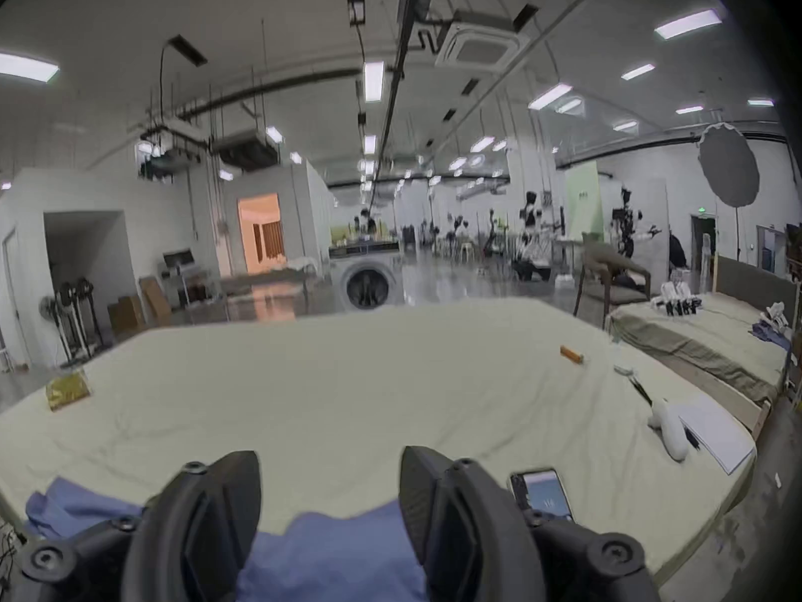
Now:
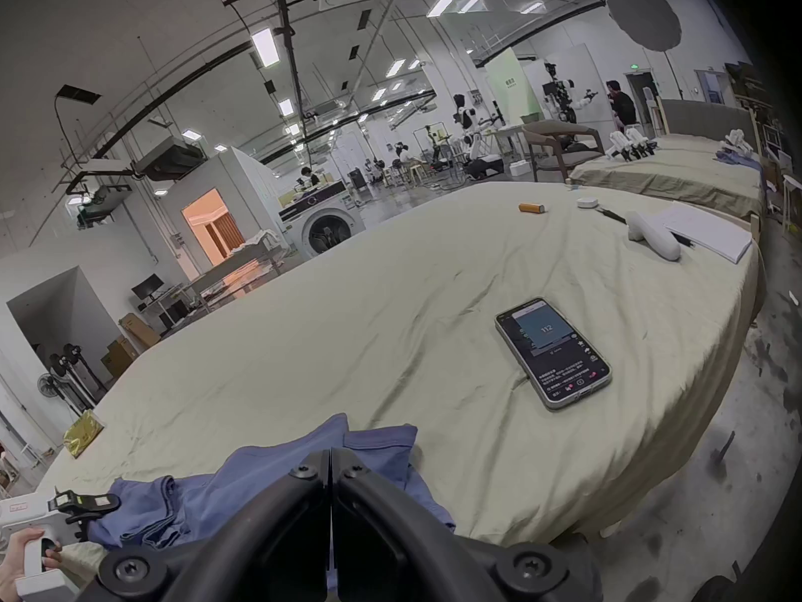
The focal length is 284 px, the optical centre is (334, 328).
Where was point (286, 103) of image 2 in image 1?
[371, 140]
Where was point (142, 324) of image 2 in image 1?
[159, 291]
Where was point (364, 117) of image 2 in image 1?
[436, 179]
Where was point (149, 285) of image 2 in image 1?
[180, 258]
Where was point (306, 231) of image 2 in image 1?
[347, 276]
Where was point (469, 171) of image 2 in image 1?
[516, 268]
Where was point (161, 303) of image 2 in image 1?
[184, 279]
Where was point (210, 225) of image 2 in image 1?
[258, 226]
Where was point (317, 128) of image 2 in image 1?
[390, 175]
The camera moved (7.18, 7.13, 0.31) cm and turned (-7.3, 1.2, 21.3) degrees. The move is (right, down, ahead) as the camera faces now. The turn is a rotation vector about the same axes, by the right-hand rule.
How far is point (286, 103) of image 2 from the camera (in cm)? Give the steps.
Same point in image 1: (371, 140)
Lens distortion: too large to triangulate
Depth ≈ 582.5 cm
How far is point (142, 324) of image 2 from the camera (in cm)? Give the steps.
Same point in image 1: (159, 291)
Lens distortion: too large to triangulate
Depth ≈ 511.6 cm
